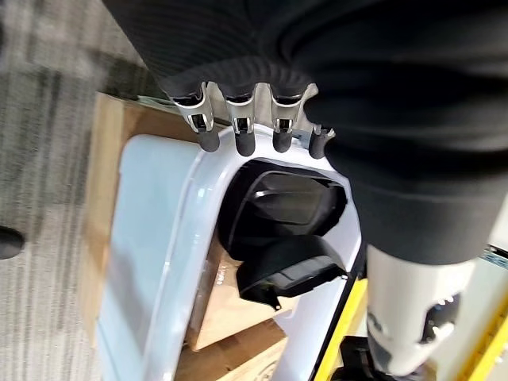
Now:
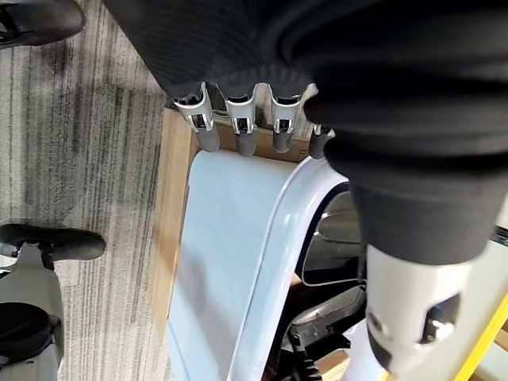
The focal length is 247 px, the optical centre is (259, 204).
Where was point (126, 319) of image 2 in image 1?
[51, 326]
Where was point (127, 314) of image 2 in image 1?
[52, 320]
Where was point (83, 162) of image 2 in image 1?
out of view
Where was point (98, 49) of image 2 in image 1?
[18, 24]
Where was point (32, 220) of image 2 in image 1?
out of view
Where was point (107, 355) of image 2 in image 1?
[29, 367]
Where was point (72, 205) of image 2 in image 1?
out of view
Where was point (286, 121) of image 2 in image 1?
on the gripper
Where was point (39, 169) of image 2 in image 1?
out of view
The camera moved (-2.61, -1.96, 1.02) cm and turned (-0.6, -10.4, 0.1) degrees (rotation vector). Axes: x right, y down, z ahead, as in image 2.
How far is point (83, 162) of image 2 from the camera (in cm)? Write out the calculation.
Same point in image 1: out of view, so can't triangulate
Estimated depth ≈ 49.1 cm
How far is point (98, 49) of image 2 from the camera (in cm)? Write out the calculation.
Same point in image 1: (18, 24)
Lens distortion: too large to triangulate
Estimated depth ≈ 44.5 cm
